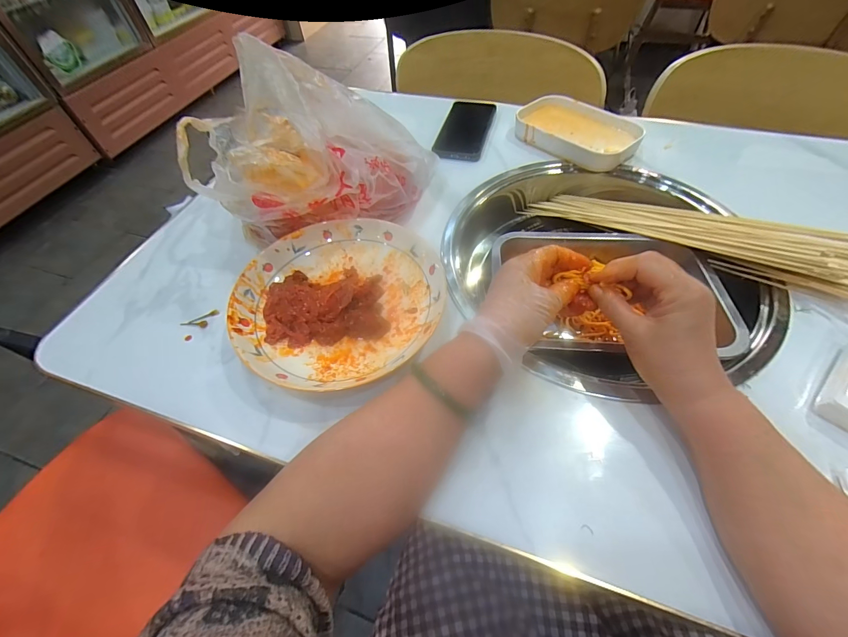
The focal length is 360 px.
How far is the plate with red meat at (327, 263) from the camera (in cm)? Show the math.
Edge pixels: (227, 305), (445, 305)
Real size parallel to the image plane: about 24.5 cm
Apparent size = 445 - 227 = 218 px
Depth = focal length * real size / apparent size = 360 * 24.5 / 218 = 40.5 cm
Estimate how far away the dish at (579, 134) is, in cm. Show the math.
Edge pixels: (519, 109), (632, 155)
Real size parallel to the image plane: about 19.8 cm
Apparent size = sqrt((632 - 519)^2 + (155 - 109)^2) = 122 px
Depth = focal length * real size / apparent size = 360 * 19.8 / 122 = 58.4 cm
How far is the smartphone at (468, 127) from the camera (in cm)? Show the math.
Edge pixels: (475, 102), (454, 160)
Real size parallel to the image plane: about 10.7 cm
Apparent size = sqrt((475 - 454)^2 + (160 - 102)^2) = 62 px
Depth = focal length * real size / apparent size = 360 * 10.7 / 62 = 62.1 cm
